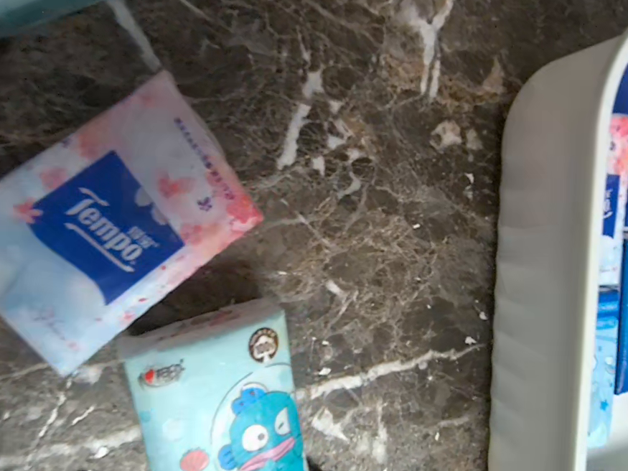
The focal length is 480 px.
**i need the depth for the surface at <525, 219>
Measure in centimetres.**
The distance between the lens and the surface at <525, 219> is 20.0 cm.

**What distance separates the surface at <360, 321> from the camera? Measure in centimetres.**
The surface at <360, 321> sits 20.9 cm from the camera.

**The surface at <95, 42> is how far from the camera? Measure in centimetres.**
The depth of the surface at <95, 42> is 16.4 cm.

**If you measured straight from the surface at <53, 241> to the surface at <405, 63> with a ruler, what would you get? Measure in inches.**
As the crow flies, the surface at <53, 241> to the surface at <405, 63> is 5.8 in.

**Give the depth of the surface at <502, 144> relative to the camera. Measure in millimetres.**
Seen from the camera, the surface at <502, 144> lies at a depth of 223 mm.

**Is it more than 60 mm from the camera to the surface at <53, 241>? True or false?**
true

